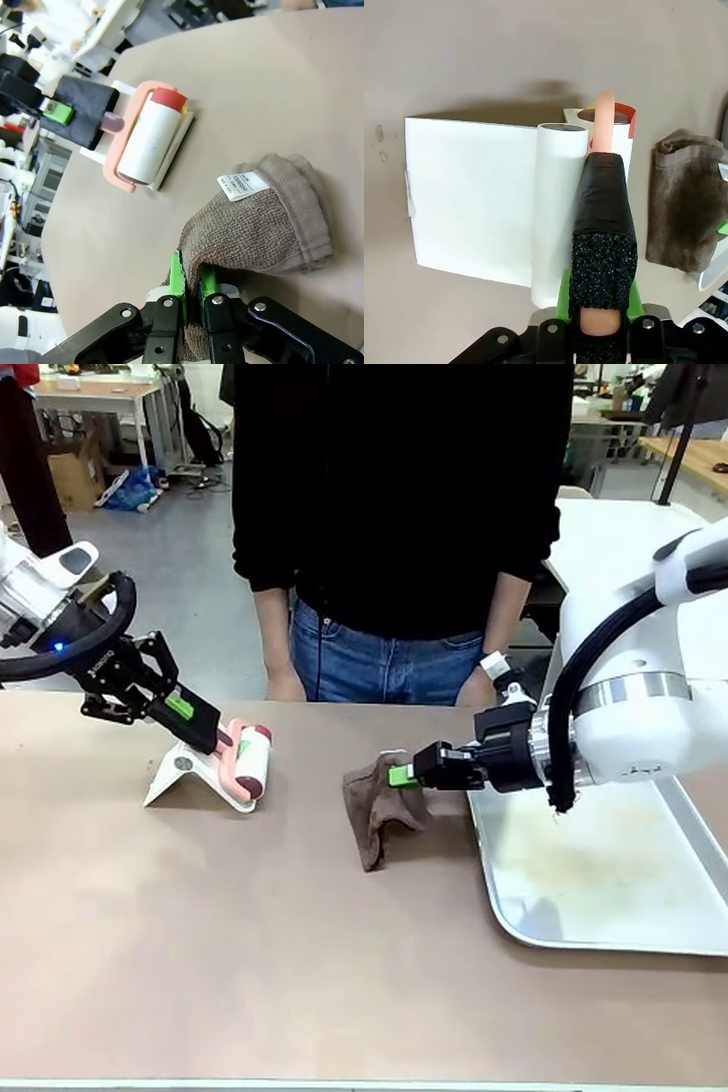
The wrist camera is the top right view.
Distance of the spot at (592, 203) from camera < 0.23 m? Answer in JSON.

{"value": true}

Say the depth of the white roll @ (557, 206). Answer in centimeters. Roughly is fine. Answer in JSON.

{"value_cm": 17}

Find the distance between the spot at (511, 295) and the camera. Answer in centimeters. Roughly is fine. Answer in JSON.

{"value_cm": 28}

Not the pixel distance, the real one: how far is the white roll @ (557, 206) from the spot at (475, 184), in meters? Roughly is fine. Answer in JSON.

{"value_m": 0.05}

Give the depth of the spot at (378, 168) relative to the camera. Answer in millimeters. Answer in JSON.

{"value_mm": 185}

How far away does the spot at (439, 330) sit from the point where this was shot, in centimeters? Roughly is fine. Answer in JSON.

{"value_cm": 25}

